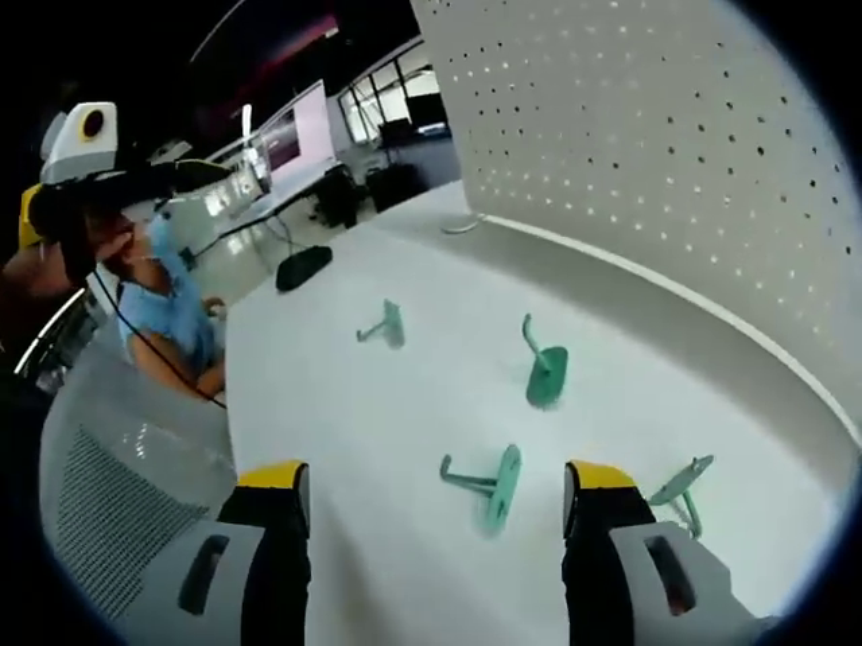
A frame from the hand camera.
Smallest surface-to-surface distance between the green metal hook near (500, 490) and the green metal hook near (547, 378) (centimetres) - 3.7 centimeters
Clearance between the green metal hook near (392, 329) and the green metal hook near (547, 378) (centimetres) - 10.3 centimeters
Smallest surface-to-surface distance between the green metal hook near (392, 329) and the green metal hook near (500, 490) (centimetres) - 11.1 centimeters
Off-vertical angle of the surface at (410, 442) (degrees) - 90°
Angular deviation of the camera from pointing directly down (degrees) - 50°
